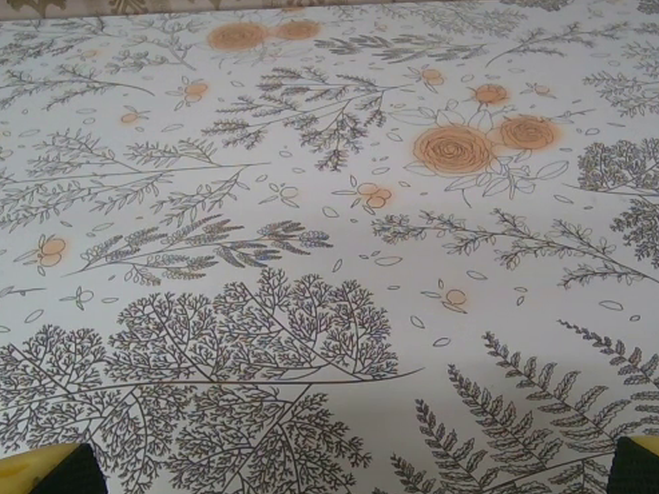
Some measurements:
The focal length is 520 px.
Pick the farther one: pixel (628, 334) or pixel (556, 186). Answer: pixel (556, 186)
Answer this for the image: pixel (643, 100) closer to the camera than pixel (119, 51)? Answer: yep
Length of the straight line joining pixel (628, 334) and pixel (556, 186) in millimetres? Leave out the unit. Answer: 82
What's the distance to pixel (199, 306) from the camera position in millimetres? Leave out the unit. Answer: 206
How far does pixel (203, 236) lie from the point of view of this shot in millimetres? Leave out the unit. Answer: 232
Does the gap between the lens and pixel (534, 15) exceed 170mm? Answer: yep
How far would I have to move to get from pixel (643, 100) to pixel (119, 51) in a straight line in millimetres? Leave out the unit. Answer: 322
